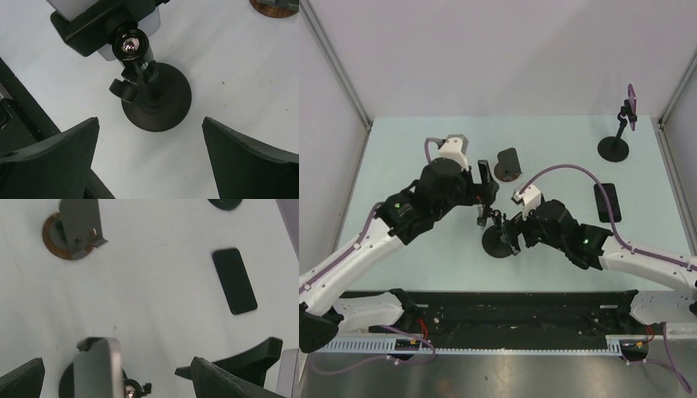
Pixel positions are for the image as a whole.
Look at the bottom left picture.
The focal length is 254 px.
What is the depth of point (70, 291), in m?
0.43
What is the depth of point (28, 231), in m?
0.43
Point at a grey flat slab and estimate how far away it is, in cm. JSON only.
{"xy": [98, 388], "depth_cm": 19.7}
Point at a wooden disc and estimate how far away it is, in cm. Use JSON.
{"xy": [50, 239], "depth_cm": 42.9}
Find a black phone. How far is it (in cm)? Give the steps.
Location: (234, 280)
Endpoints: (224, 249), (245, 312)
Span in the image = √((245 − 224)² + (312 − 249)²) = 66 px
Real span ≈ 14.5 cm
Depth = focal length × real span ÷ span in the image = 254 × 14.5 ÷ 66 = 55.8 cm
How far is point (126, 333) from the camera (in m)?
0.45
